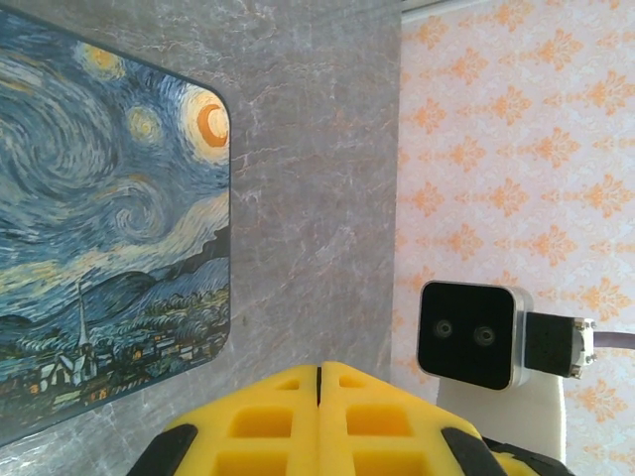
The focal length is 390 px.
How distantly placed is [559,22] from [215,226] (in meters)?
0.635

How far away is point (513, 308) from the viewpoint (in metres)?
0.156

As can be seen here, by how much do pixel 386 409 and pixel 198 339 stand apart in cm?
12.7

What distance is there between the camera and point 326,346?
441mm

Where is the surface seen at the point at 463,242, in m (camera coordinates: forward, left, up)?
(0.627, -0.243, -0.006)

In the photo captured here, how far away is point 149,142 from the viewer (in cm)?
15.2

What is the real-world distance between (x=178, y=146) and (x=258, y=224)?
169 mm

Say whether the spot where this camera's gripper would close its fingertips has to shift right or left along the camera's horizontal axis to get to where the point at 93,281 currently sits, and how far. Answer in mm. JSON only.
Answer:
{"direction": "left", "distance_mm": 78}

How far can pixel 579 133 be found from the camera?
548 millimetres

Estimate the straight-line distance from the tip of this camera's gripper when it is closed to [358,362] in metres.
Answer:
0.447

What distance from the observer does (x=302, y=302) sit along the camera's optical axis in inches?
15.44

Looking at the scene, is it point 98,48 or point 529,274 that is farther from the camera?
point 529,274

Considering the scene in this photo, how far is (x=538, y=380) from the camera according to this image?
6.36 inches

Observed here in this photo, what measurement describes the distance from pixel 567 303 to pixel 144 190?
597mm

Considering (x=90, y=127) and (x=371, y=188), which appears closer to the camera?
(x=90, y=127)

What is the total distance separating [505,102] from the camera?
0.599 metres

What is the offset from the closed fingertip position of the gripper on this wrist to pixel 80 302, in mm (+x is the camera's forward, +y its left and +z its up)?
(38, 80, 13)

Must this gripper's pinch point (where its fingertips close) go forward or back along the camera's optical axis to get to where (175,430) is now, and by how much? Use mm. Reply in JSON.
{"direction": "back", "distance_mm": 32}

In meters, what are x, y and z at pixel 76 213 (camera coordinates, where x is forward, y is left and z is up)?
(0.130, 0.079, 0.008)

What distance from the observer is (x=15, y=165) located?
0.374ft

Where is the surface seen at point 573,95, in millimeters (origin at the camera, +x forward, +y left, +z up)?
(552, -374, 205)

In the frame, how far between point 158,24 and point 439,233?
526 mm

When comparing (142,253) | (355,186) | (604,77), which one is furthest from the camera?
(604,77)

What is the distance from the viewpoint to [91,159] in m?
0.133

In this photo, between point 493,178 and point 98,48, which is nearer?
point 98,48

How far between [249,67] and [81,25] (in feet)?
0.444

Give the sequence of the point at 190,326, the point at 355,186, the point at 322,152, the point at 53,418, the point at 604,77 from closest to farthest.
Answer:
the point at 53,418 → the point at 190,326 → the point at 322,152 → the point at 355,186 → the point at 604,77
